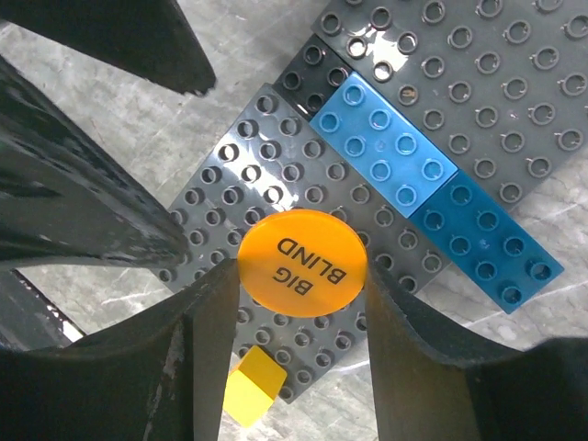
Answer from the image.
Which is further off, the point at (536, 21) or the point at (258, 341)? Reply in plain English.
I think the point at (258, 341).
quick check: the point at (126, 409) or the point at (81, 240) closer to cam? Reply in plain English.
The point at (126, 409) is in front.
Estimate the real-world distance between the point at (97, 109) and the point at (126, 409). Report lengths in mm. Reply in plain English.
About 232 millimetres apart.
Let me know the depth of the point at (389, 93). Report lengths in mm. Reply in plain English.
Roughly 181 millimetres from the viewpoint.
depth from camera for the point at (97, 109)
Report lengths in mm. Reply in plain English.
The depth is 249 millimetres.
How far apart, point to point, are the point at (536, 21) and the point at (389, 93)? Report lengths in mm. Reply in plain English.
I get 66 millimetres.
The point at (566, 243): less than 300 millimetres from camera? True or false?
true
